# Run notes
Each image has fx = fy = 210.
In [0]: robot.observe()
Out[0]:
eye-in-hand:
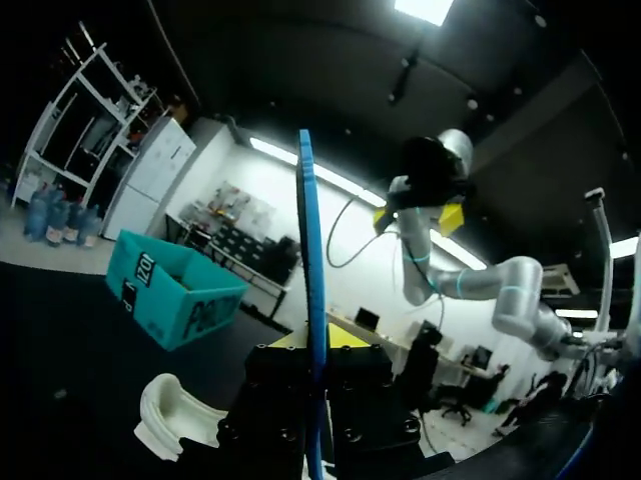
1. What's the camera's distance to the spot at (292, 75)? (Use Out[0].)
approximately 2.14m
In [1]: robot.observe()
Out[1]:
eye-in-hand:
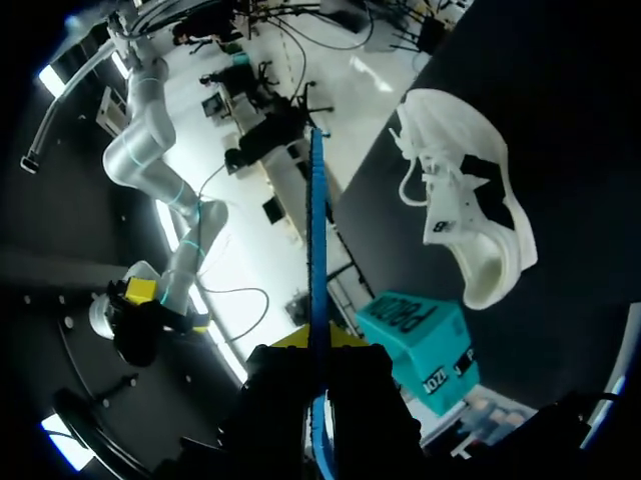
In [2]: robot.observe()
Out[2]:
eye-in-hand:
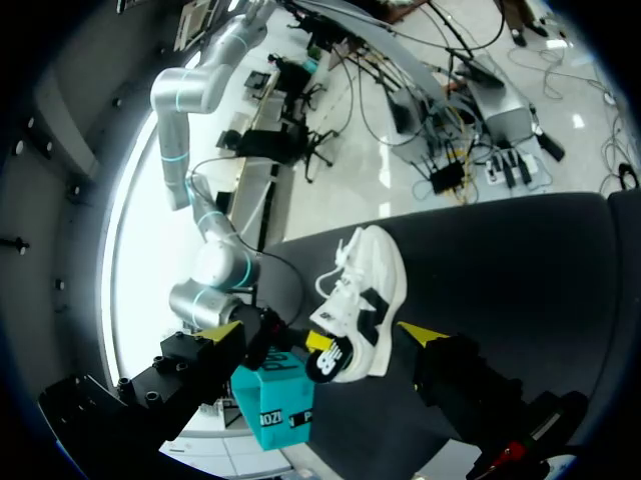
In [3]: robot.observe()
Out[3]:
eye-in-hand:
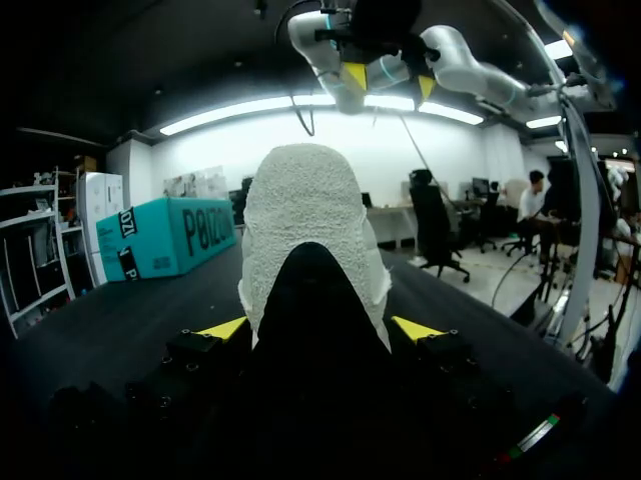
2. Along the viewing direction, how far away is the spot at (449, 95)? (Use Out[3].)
approximately 2.45m
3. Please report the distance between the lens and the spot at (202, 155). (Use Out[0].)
approximately 2.92m
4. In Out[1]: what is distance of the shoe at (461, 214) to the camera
approximately 0.18m
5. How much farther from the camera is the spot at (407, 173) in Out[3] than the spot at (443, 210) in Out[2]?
2.86m
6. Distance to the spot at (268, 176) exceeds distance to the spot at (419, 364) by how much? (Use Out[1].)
approximately 2.25m
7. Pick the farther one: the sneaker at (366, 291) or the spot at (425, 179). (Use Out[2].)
the spot at (425, 179)
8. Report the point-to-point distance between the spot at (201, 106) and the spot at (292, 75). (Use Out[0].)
approximately 2.00m
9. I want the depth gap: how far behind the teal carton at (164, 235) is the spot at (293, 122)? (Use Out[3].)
approximately 2.57m
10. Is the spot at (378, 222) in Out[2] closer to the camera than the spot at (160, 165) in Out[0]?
yes
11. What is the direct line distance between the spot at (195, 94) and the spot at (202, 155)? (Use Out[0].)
approximately 1.27m
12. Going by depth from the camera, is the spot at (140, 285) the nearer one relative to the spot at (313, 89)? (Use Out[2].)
yes
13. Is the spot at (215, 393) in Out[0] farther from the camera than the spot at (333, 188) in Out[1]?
no
